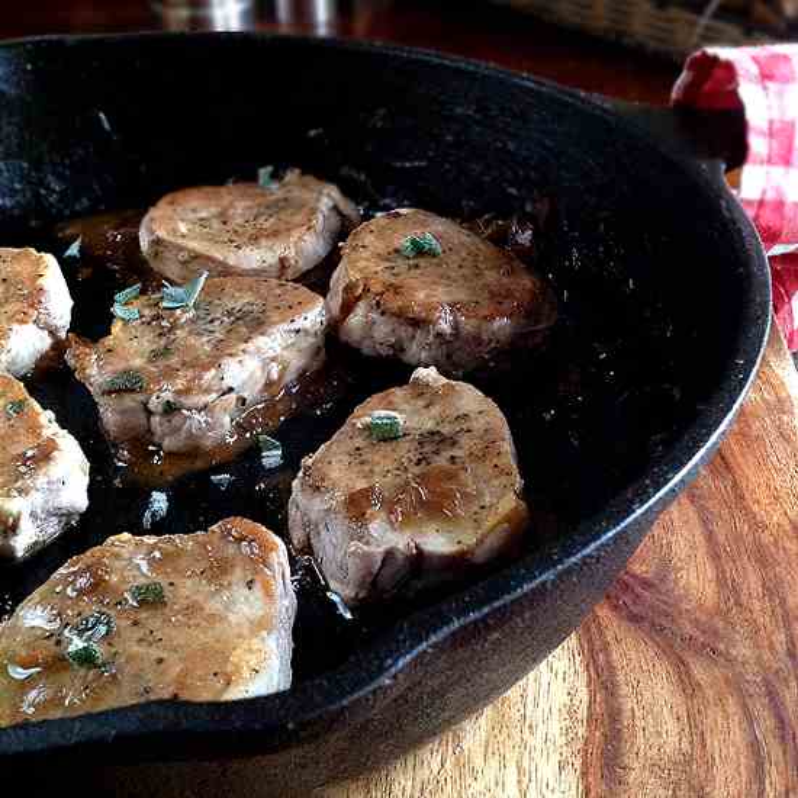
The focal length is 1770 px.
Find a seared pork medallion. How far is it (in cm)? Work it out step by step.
Pixel: (200, 359)
Endpoints: (96, 396), (322, 315)
Apparent size = √((322 - 96)² + (396 - 315)²) = 240 px
Physical size ≈ 5.9 cm
Depth = focal length · physical size / apparent size = 1770 · 5.9 / 240 = 43.5 cm
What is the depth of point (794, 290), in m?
0.489
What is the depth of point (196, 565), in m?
0.381
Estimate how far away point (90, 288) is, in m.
0.484
